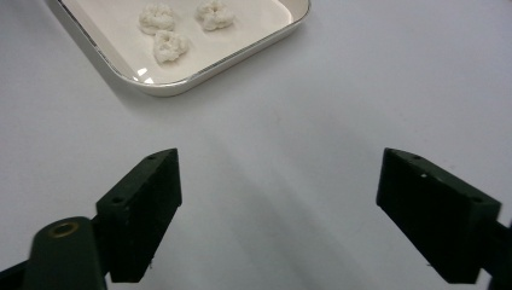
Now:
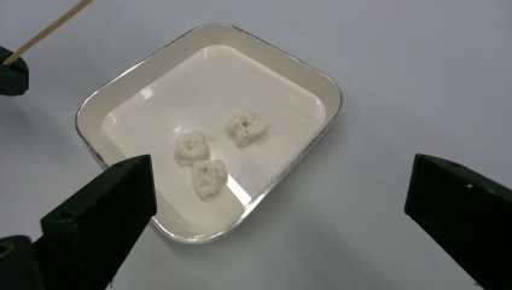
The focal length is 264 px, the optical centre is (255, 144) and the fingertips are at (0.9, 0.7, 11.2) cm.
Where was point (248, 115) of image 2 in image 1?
[219, 3]
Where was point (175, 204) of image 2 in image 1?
[132, 63]
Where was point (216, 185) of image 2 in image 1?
[176, 52]
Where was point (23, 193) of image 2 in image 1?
out of view
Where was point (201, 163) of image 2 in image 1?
[164, 32]
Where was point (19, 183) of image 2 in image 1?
out of view
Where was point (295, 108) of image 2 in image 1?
[264, 12]
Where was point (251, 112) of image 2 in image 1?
[223, 3]
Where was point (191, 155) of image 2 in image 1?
[156, 21]
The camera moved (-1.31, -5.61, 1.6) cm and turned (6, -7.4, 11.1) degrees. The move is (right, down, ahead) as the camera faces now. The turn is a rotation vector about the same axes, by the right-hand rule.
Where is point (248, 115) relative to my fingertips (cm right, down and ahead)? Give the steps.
In image 1: (219, 3)
Lens distortion: small
Without the rotation = (219, 3) rotated by (-6, 7.4, -11.1) degrees = (232, 44)
Shift in y = 44 - 115 = -71 px
Pixels from centre = 44 - 144 = -100 px
Depth = (focal length * move down - pixels from centre * move ahead) / shift = (264 * (-5.61) - (-100) * 1.6) / (-71) = (-1481.04 - (-160)) / (-71) = -1321.04 / (-71) = 18.6 cm
Right of the camera = (x - centre x) * depth / focal length = (248 - 255) * 18.6 / 264 = -0.5 cm
Down from the camera = (y - centre y) * depth / focal length = (115 - 144) * 18.6 / 264 = -2.0 cm
Offset = (right, down, depth) - fingertips = (-0.5, -2.0, 18.6) - (0.9, 0.7, 11.2) = (-1.4, -2.7, 7.4) cm
Between the fingers? no
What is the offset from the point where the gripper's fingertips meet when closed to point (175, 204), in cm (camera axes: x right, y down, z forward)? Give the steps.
In image 1: (132, 63)
Lens distortion: small
Without the rotation = (132, 63) rotated by (-6, 7.4, -11.1) degrees = (164, 116)
Shift in y = 116 - 204 = -88 px
Pixels from centre = 116 - 144 = -28 px
Depth = (focal length * move down - pixels from centre * move ahead) / shift = (264 * (-5.61) - (-28) * 1.6) / (-88) = (-1481.04 - (-44.8)) / (-88) = -1436.24 / (-88) = 16.3 cm
Right of the camera = (x - centre x) * depth / focal length = (175 - 255) * 16.3 / 264 = -4.9 cm
Down from the camera = (y - centre y) * depth / focal length = (204 - 144) * 16.3 / 264 = 3.7 cm
Offset = (right, down, depth) - fingertips = (-4.9, 3.7, 16.3) - (0.9, 0.7, 11.2) = (-5.8, 3.0, 5.1) cm
Between the fingers? no
